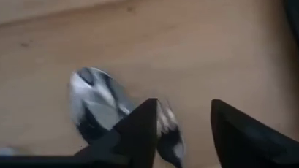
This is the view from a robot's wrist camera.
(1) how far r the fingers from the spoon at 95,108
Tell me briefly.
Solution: Looks like 7.9 cm.
